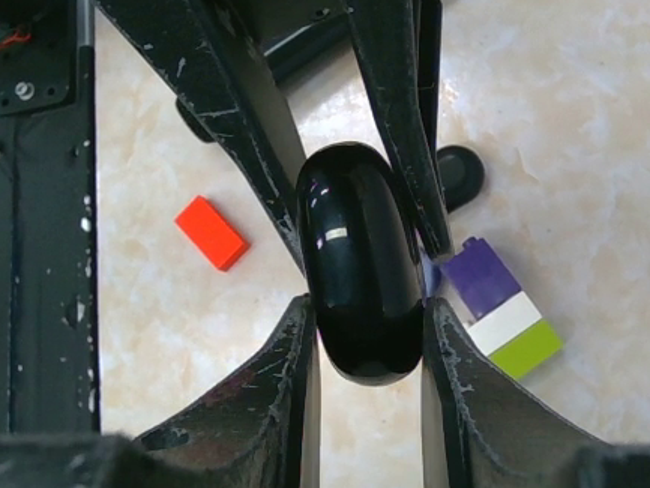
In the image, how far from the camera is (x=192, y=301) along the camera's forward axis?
459 millimetres

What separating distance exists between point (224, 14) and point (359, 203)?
0.192 ft

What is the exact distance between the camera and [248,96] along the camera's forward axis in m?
0.148

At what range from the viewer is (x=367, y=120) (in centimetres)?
44.5

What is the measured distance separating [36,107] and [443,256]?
1.482 feet

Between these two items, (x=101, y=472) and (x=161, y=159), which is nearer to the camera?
(x=101, y=472)

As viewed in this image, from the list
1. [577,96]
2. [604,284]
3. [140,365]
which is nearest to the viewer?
[604,284]

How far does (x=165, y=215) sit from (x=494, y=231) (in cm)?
23.2

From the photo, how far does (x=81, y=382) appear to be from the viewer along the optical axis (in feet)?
1.545

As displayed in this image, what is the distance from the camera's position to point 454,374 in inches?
3.88

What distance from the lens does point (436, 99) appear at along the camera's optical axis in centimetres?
16.9

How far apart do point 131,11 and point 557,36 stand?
355 mm

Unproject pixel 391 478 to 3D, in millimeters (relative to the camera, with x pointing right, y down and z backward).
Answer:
(41, 141, -393)

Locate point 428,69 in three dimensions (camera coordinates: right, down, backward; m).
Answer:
(0.028, -0.047, -0.173)

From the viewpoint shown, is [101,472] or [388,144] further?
[388,144]

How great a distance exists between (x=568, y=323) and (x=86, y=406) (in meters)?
0.327

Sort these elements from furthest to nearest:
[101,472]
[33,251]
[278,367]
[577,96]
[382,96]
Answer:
[33,251] > [577,96] > [382,96] > [278,367] > [101,472]

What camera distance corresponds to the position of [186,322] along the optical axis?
0.457 meters

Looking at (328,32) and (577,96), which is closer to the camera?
(577,96)

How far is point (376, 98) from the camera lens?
0.139m

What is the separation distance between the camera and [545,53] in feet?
1.364

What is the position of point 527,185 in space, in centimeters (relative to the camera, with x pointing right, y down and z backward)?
(13.0, -3.8, -40.4)

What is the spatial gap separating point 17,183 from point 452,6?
1.150ft
